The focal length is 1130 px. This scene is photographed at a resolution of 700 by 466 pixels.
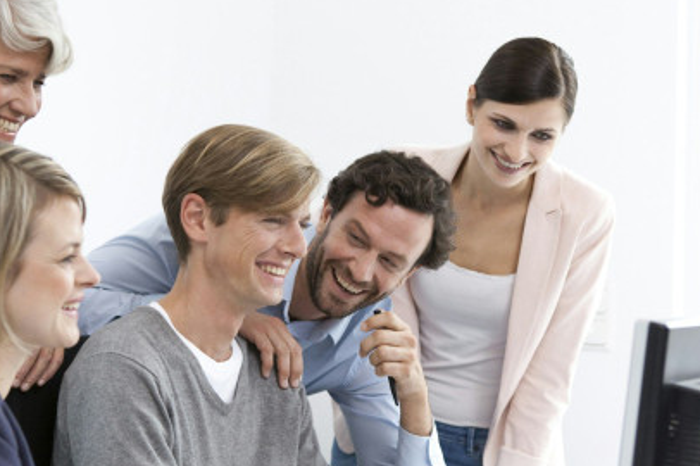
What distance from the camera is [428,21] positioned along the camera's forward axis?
2.82 meters

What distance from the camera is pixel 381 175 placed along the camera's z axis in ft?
5.66

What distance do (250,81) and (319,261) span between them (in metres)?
1.32

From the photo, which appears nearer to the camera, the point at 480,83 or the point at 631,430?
the point at 631,430

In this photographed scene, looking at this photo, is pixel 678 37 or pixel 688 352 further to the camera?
pixel 678 37

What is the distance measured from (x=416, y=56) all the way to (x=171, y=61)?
62cm

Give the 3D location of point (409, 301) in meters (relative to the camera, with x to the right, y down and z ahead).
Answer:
(0.11, 0.13, 2.15)

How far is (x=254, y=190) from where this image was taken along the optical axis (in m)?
1.47

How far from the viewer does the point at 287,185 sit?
1.48 meters

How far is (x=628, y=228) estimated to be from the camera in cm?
261

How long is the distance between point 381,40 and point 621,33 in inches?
23.9

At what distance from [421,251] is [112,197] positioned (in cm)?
94

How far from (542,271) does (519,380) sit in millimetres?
206

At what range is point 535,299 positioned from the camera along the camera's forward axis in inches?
82.3

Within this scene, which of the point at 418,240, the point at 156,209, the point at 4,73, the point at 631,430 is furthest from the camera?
the point at 156,209

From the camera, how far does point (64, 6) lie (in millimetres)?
2276

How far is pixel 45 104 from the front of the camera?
2.21 metres

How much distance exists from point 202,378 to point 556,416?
895 mm

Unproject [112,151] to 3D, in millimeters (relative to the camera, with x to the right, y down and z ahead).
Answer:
(-512, -177, 2429)

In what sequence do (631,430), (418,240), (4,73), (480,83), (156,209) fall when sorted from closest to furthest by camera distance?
(631,430), (4,73), (418,240), (480,83), (156,209)

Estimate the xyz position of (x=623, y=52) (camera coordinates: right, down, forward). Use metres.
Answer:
(0.63, -0.41, 2.61)

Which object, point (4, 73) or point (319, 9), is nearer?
point (4, 73)

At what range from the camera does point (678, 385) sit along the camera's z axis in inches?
45.3
